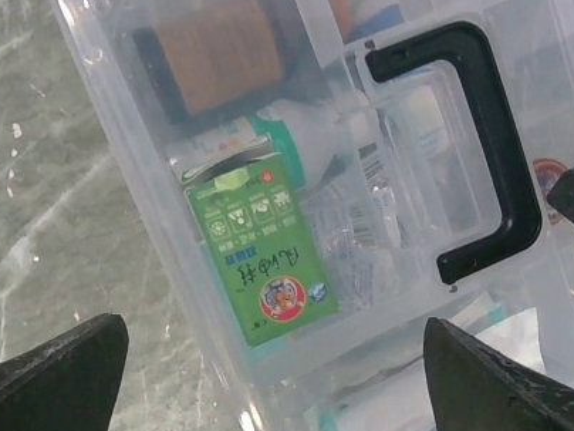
I'd like the distance from the camera to pixel (179, 343).
about 29.9 cm
Next, the distance between pixel (179, 343) and pixel (247, 273).
about 13.9 cm
From where this photo was taken, how far away is pixel (355, 0)?
about 17.8 cm
Estimate, in the real 3D scene, the distance from pixel (304, 251) to pixel (235, 209).
about 2.6 cm
What's the depth to pixel (247, 273)?
about 17.8 cm
